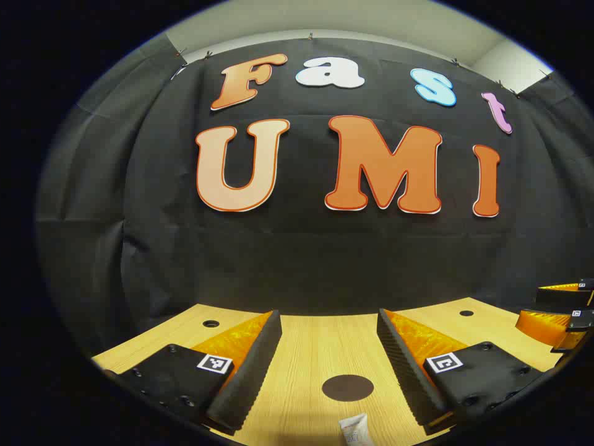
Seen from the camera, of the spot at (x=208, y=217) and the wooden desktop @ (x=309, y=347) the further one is the spot at (x=208, y=217).
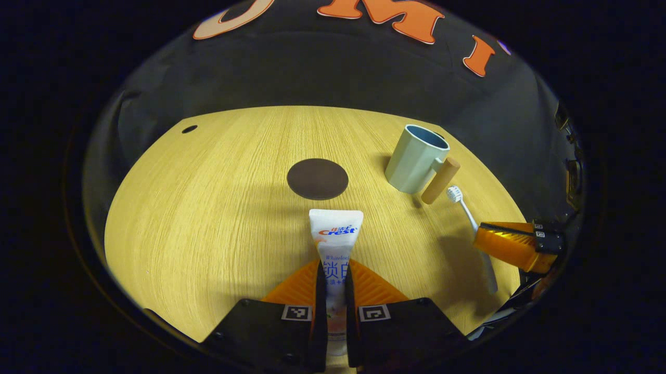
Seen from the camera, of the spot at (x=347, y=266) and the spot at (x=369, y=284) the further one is the spot at (x=347, y=266).
